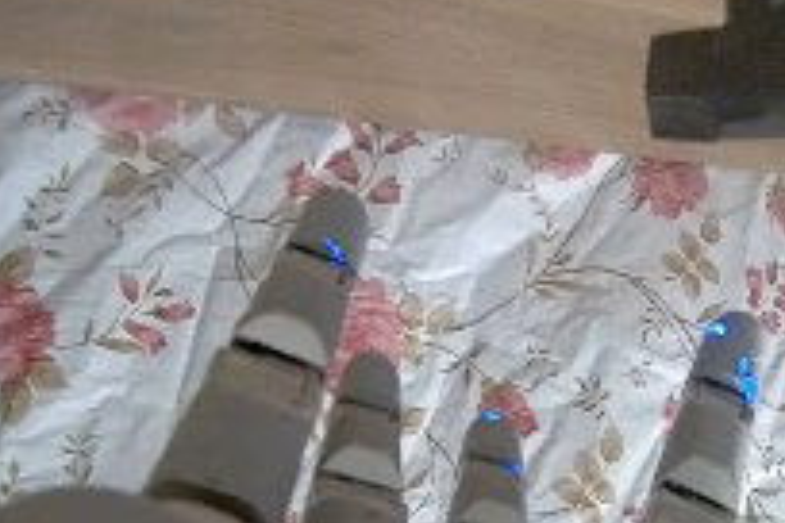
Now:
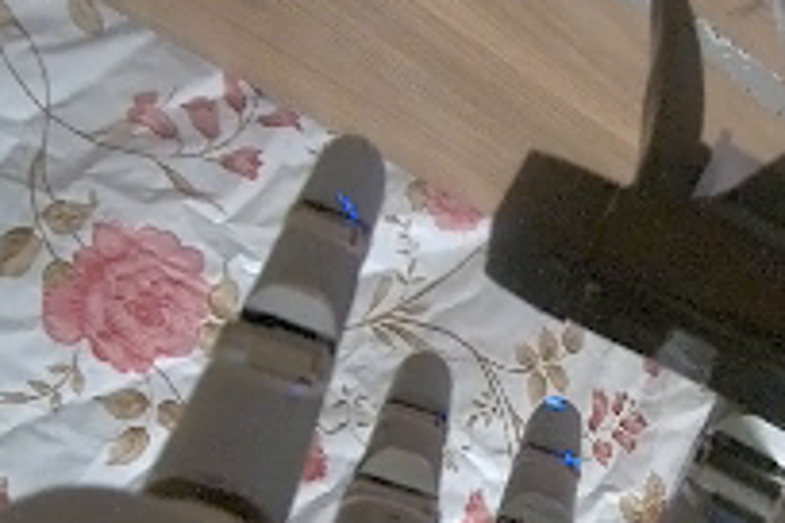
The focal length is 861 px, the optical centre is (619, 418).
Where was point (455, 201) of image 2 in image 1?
[567, 151]
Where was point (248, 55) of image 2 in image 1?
[361, 98]
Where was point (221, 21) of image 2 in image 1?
[332, 78]
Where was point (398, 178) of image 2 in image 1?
[512, 151]
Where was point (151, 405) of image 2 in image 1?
hidden
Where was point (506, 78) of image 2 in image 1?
[574, 13]
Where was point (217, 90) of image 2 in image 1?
[346, 140]
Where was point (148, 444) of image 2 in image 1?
hidden
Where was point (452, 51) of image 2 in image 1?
[521, 11]
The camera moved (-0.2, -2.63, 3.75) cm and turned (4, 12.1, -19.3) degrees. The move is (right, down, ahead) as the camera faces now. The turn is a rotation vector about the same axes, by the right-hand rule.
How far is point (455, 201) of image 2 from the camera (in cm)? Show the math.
Same point in image 1: (567, 151)
Lens distortion: small, but non-square pixels can throw off triangulation
Depth by eye ≈ 59.7 cm
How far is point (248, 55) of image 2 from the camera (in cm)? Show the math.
Same point in image 1: (361, 98)
Lens distortion: small, but non-square pixels can throw off triangulation
Depth by eye ≈ 49.6 cm
